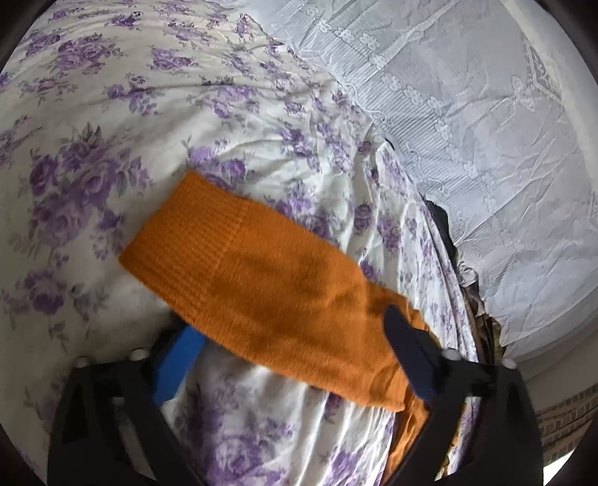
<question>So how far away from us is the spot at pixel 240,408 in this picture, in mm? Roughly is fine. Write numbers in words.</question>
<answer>Eighty-five millimetres.</answer>
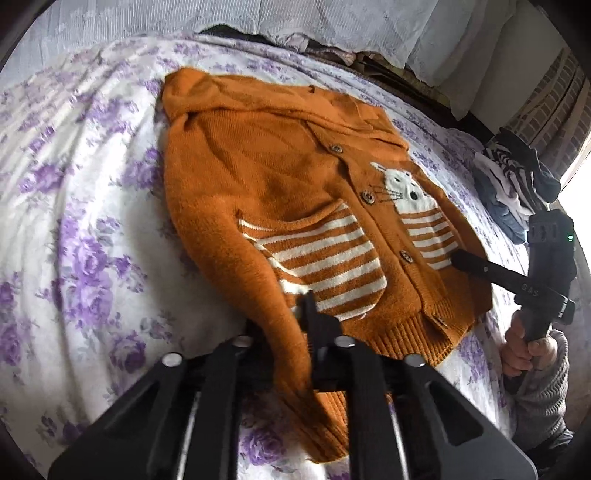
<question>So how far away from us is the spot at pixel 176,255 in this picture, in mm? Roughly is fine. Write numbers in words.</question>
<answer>One hundred nine millimetres.</answer>
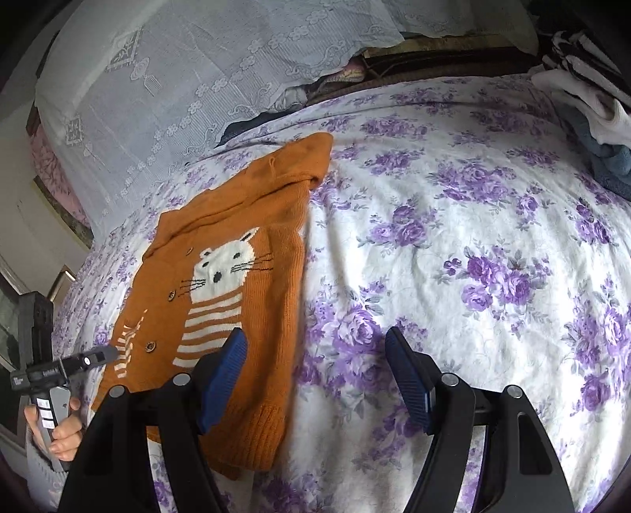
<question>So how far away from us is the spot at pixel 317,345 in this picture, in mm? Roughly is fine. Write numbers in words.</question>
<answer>One hundred twenty-eight millimetres.</answer>
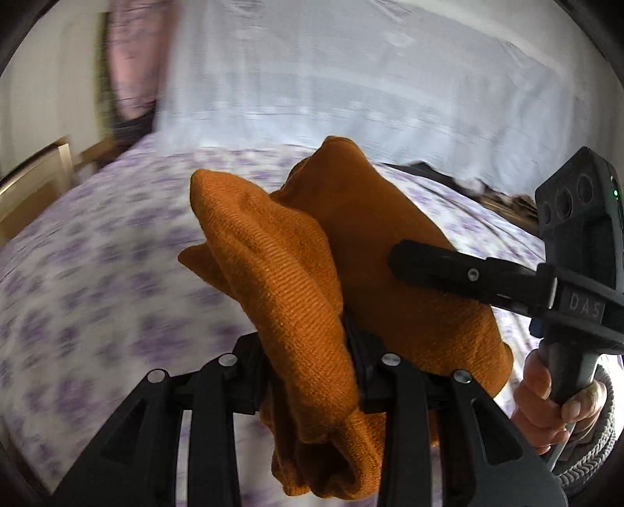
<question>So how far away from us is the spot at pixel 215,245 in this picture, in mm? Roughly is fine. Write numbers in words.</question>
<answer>Eighty-eight millimetres.</answer>
